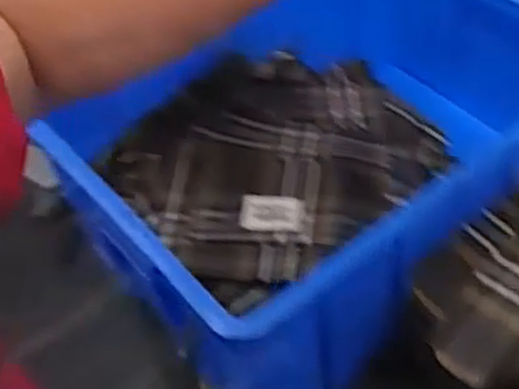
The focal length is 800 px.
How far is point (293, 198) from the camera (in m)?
0.845
